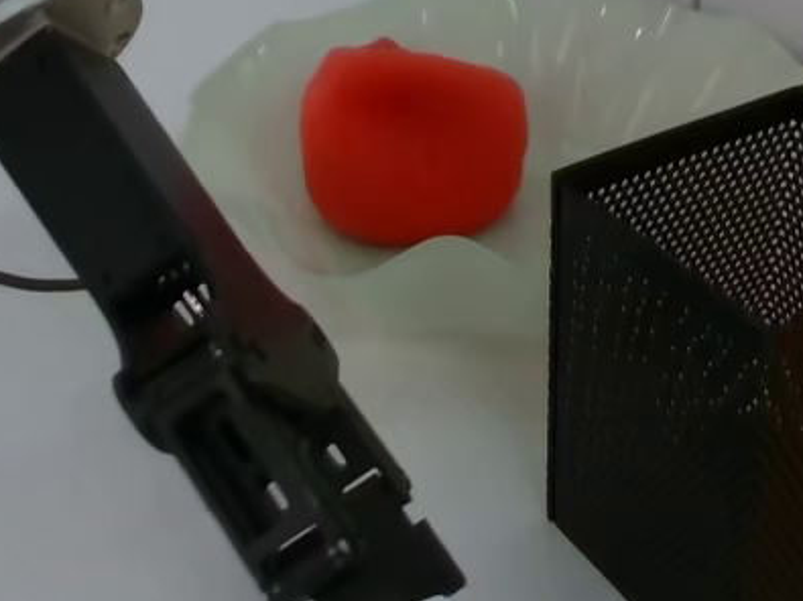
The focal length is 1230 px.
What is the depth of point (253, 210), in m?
0.43
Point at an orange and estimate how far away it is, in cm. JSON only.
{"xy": [415, 137], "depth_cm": 43.3}
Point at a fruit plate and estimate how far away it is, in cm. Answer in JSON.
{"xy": [619, 25], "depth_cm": 50.0}
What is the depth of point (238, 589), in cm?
33.3
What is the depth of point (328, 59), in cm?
44.3
